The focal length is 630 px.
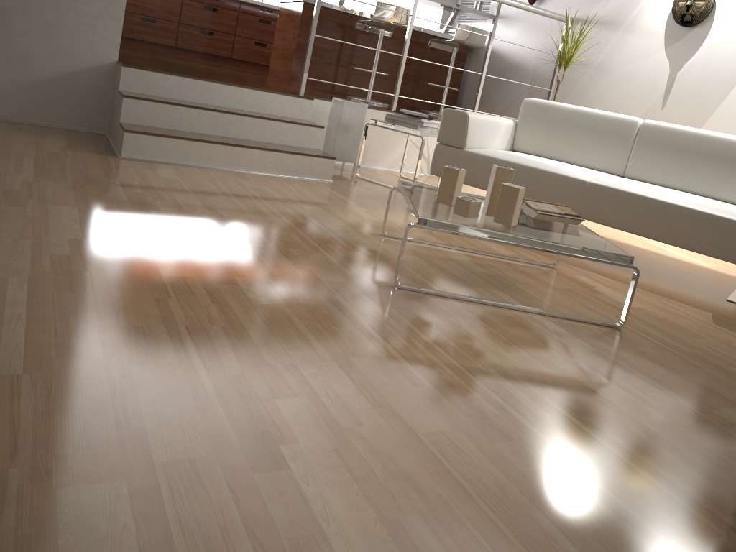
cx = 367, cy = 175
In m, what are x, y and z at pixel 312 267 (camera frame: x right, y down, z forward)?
(-0.18, 0.31, 2.09)

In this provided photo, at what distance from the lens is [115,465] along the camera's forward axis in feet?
3.12

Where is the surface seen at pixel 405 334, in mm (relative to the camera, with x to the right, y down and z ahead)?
(99, 426, 1683)

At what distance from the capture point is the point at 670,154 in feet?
11.2

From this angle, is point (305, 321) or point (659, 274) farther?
point (659, 274)

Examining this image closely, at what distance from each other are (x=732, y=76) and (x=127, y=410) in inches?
165

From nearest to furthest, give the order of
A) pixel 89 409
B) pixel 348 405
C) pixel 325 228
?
pixel 89 409 → pixel 348 405 → pixel 325 228

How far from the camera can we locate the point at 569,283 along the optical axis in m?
2.56

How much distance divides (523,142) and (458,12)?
8.98 feet

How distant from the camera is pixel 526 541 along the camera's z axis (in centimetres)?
97

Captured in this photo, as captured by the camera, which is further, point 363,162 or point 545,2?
point 545,2

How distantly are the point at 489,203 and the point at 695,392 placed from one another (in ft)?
2.85

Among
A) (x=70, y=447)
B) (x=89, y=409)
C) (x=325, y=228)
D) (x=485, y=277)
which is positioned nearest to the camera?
(x=70, y=447)

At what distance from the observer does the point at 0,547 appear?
2.51 ft

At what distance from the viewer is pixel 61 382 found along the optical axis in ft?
3.73

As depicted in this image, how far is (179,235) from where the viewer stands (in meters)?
2.14

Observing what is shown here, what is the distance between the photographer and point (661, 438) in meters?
1.40

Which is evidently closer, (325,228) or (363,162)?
(325,228)

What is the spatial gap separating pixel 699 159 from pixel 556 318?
1.78 meters

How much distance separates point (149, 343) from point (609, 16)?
465 centimetres

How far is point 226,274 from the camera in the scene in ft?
6.09

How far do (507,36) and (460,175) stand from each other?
161 inches

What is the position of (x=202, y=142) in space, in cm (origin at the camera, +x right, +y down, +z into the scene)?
(-90, -18, 341)
